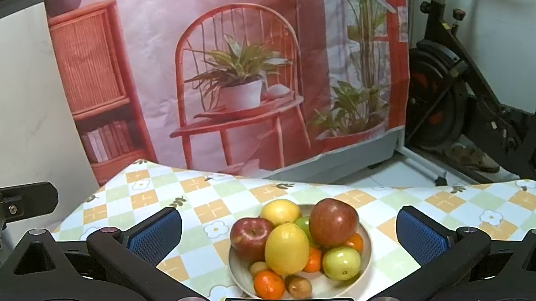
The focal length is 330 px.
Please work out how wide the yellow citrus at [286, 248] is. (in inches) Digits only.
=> 2
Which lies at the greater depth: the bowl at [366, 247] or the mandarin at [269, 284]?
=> bowl
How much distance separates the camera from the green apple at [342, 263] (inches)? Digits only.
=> 15
